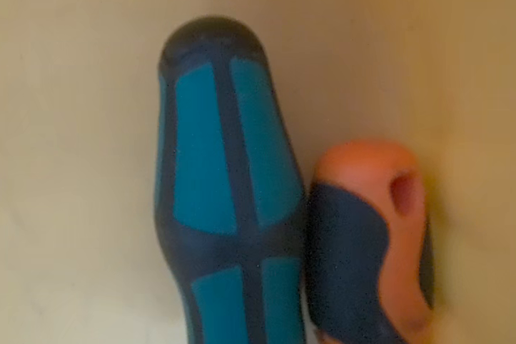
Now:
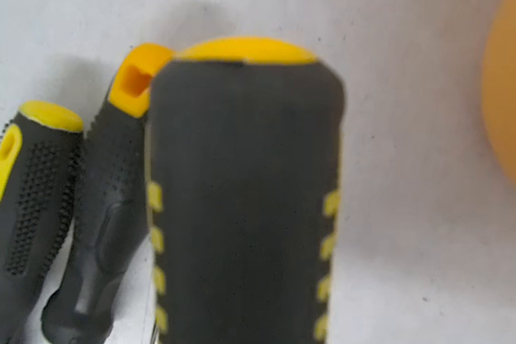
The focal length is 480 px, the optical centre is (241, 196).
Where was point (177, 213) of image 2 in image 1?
moved
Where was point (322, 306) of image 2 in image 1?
moved
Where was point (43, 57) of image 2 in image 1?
out of view
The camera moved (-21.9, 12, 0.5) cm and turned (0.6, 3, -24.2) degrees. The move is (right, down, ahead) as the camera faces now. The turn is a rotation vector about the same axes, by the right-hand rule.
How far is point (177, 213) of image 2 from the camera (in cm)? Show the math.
Match in image 1: it moved, so can't triangulate
Depth by eye ≈ 5.4 cm
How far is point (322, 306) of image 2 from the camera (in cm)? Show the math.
Match in image 1: it moved, so can't triangulate
Depth by eye ≈ 5.9 cm
